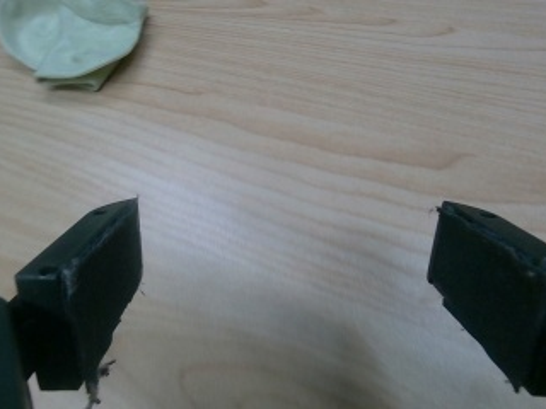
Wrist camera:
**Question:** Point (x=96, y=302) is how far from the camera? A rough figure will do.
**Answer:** 7 cm.

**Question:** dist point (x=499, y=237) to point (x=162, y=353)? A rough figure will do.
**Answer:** 11 cm.

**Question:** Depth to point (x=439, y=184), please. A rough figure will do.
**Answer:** 17 cm.

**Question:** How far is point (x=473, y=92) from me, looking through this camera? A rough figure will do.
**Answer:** 20 cm.

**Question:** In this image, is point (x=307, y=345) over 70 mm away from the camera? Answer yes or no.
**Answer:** Yes.

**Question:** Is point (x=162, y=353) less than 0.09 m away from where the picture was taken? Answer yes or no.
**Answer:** No.

